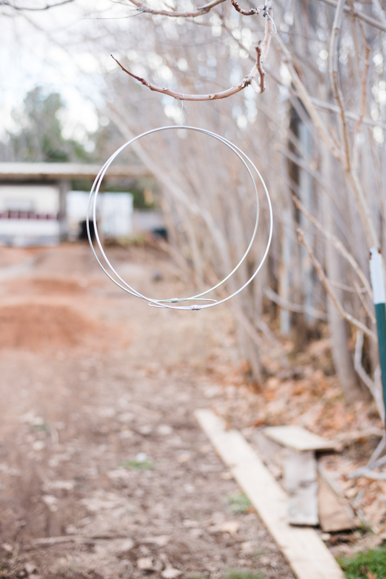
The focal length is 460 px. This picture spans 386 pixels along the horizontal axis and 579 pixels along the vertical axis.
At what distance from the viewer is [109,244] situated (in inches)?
778

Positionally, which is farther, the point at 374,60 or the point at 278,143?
the point at 278,143

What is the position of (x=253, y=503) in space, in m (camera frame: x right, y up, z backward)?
(0.43, -1.50, -3.22)

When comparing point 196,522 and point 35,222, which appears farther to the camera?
point 35,222

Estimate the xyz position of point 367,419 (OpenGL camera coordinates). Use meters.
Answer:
(1.51, -1.12, -3.96)

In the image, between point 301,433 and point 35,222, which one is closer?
point 301,433

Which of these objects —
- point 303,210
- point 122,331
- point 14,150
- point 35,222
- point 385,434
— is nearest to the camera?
point 303,210

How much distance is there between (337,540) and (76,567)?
153 cm

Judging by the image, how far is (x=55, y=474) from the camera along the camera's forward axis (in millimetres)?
3596

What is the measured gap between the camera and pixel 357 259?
11.9 ft

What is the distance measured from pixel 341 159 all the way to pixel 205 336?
577 cm

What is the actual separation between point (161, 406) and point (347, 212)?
2946 millimetres

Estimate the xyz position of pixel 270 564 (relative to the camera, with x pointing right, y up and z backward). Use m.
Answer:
(0.44, -1.55, -2.59)

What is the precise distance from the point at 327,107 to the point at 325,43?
60.6 inches

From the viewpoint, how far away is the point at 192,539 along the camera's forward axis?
2.86 m

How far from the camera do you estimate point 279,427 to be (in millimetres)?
4215

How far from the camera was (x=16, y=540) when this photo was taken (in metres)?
2.70

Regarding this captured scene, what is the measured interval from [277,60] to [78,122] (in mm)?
22952

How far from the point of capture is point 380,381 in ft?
11.5

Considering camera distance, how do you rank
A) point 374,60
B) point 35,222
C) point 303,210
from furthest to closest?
point 35,222 > point 374,60 > point 303,210

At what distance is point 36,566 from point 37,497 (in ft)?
2.46

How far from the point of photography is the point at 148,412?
505 cm

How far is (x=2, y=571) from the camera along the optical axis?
7.90 ft
